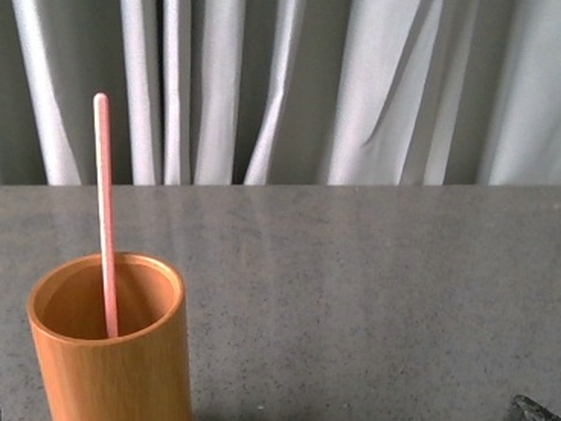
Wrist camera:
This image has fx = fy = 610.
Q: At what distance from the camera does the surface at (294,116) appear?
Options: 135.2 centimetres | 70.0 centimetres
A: 70.0 centimetres
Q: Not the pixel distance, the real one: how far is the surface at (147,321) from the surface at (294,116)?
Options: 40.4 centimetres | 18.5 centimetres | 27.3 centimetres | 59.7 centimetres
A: 40.4 centimetres
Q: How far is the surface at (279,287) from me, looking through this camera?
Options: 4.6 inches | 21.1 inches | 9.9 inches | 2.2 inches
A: 21.1 inches
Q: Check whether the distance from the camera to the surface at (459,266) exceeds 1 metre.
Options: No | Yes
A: No
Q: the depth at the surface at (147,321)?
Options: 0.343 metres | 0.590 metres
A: 0.343 metres
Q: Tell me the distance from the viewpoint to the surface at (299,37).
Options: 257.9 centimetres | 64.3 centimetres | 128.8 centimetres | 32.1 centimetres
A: 64.3 centimetres
